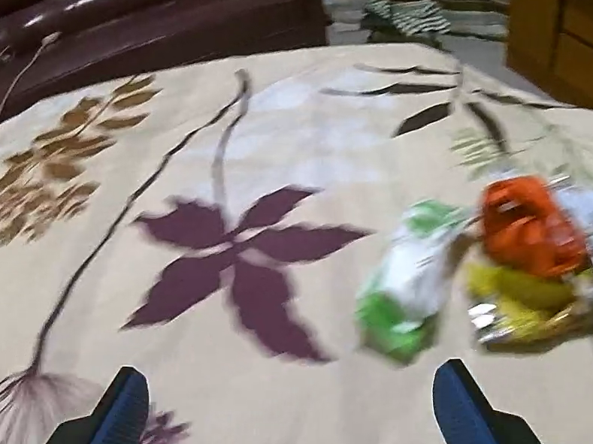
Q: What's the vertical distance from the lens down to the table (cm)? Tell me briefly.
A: The camera is at 16.5 cm.
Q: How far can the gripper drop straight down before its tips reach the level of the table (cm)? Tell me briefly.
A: The tips are 4.9 cm up.
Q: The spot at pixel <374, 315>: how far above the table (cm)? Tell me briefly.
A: It's 1.5 cm up.
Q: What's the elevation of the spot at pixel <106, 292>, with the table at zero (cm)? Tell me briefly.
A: Its height is 0.0 cm.
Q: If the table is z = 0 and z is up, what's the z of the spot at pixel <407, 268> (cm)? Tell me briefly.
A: It's 2.3 cm up.
